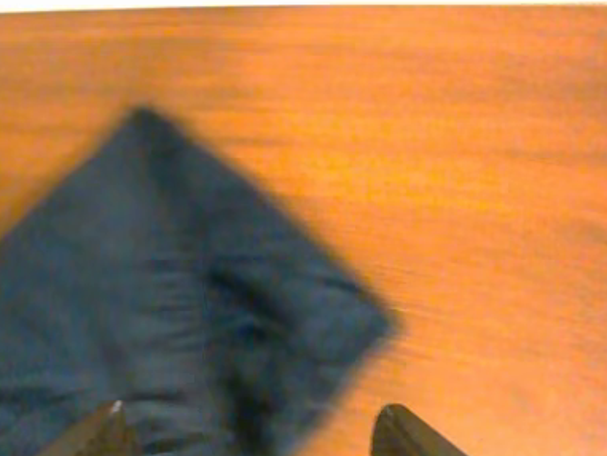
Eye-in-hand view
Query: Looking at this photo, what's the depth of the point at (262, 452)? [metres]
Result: 0.318 m
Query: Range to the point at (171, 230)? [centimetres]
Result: 36.1 cm
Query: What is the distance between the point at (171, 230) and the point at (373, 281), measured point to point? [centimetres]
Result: 14.4 cm
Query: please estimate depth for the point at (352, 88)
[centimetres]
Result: 37.8 cm
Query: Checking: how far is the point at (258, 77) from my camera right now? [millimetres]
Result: 392 mm
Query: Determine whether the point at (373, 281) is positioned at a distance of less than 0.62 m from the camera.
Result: yes
